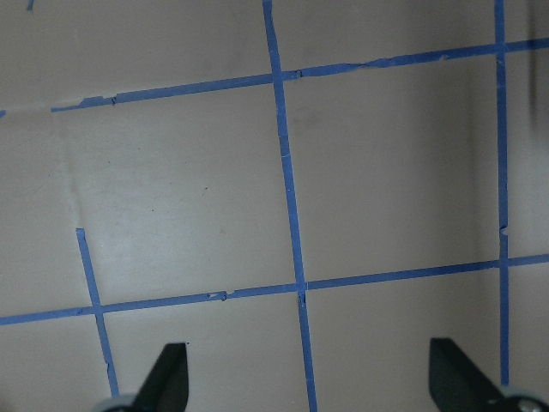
**I'd like the distance from the camera to the spot at <35, 69>.
1. 11.6 inches
2. 17.0 inches**
2. 17.0 inches

**Quick one: depth of the spot at <515, 97>?
1. 9.0 inches
2. 17.0 inches
3. 32.2 inches
4. 4.7 inches**
2. 17.0 inches

**depth from camera for the spot at <367, 321>
1. 40.1 inches
2. 19.0 inches**
2. 19.0 inches

**Could you tell me how far apart the spot at <35, 69> and the spot at <258, 384> really are?
1. 37.9 inches
2. 17.6 inches**
2. 17.6 inches

